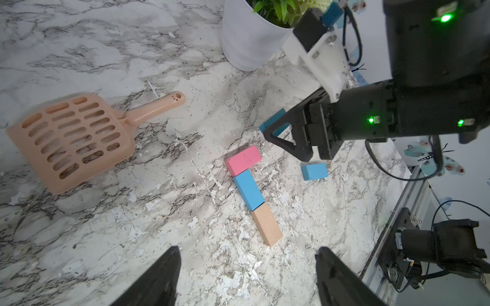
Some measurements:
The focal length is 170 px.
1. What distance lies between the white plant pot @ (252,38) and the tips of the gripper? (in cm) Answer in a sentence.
The gap between the jaw tips and the white plant pot is about 29.6 centimetres.
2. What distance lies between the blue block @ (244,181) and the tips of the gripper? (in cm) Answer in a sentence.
The gap between the jaw tips and the blue block @ (244,181) is about 18.4 centimetres.
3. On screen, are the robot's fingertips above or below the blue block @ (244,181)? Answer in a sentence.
The robot's fingertips appear below the blue block @ (244,181) in the image.
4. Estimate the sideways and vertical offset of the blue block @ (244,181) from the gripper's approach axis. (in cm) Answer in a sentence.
It's 0.5 centimetres to the left and 7.2 centimetres down in the gripper's frame.
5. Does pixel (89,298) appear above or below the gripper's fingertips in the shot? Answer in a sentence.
Pixel (89,298) appears below the gripper's fingertips in the shot.
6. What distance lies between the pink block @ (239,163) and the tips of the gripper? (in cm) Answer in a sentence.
The gap between the jaw tips and the pink block @ (239,163) is about 19.3 centimetres.
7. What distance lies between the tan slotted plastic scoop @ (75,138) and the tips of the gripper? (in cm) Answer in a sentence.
The gap between the jaw tips and the tan slotted plastic scoop is about 23.1 centimetres.
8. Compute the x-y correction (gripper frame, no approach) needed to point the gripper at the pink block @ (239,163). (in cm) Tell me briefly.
You'd move 1.3 centimetres to the left and 5.0 centimetres down.
